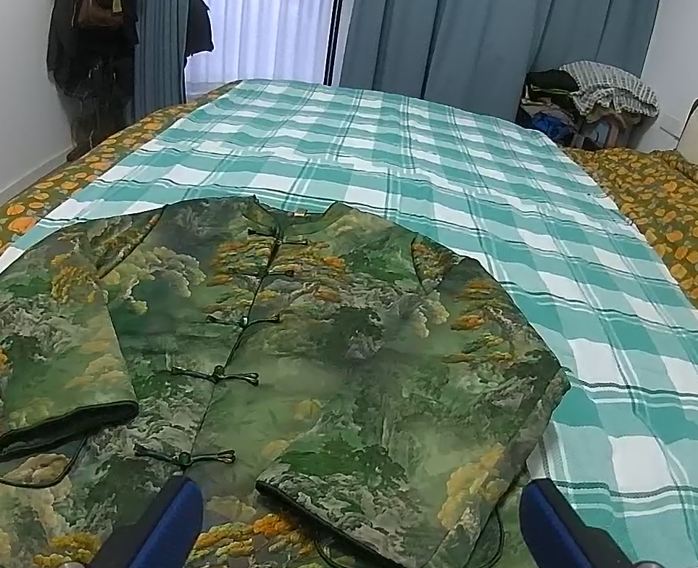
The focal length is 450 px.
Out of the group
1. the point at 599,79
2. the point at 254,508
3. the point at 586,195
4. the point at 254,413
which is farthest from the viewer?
the point at 599,79

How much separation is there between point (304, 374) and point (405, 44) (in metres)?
2.347

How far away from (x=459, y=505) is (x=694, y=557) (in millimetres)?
285

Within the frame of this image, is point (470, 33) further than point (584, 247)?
Yes

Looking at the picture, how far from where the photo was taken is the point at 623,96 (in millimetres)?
1938

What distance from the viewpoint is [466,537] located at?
0.259 m

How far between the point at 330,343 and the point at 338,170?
56.5 centimetres

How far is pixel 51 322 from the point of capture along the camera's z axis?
39.5 cm

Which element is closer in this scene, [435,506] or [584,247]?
[435,506]

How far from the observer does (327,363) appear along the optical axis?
42.2 centimetres

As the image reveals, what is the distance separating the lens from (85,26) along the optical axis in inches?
69.74

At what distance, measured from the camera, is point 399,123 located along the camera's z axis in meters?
1.363

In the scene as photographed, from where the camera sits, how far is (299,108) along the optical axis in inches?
54.67

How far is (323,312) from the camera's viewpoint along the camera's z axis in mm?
495

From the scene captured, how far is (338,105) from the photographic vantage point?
1.475 meters

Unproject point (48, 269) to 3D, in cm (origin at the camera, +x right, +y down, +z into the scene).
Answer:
(-35.4, -3.1, 44.9)

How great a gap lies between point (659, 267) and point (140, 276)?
0.997m

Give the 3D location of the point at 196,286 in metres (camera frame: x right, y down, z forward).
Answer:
(-0.185, -0.001, 0.526)

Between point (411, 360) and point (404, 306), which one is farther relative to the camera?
point (404, 306)

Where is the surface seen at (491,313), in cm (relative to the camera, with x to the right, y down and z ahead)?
(14.7, 2.7, 44.9)

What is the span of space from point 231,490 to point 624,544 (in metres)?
0.345

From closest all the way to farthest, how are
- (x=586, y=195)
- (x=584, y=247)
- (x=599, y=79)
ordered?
(x=584, y=247)
(x=586, y=195)
(x=599, y=79)

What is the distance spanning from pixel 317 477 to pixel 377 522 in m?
0.051
